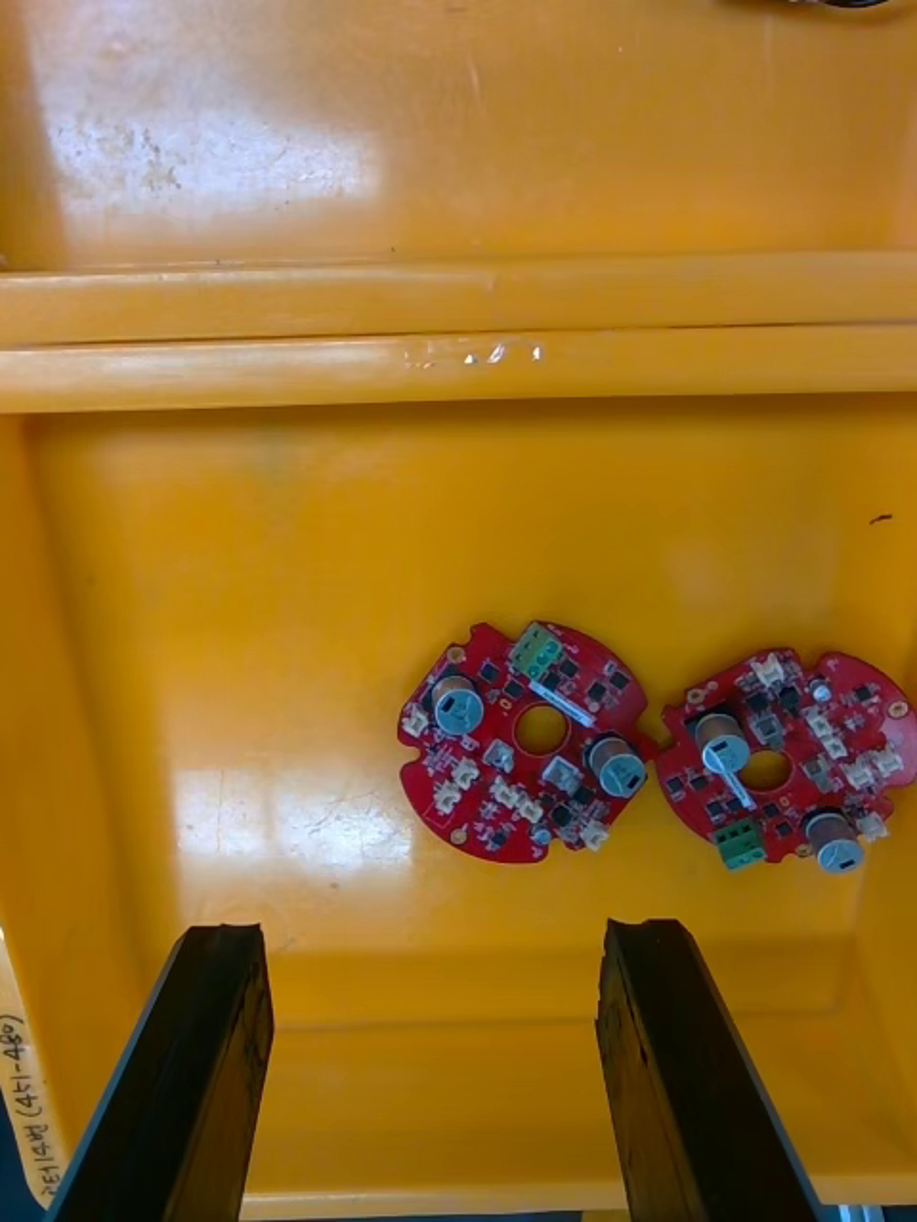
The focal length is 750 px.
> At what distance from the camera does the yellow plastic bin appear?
~17.2 centimeters
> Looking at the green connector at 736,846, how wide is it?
~1.5 centimeters
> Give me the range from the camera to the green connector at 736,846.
~28.4 centimeters
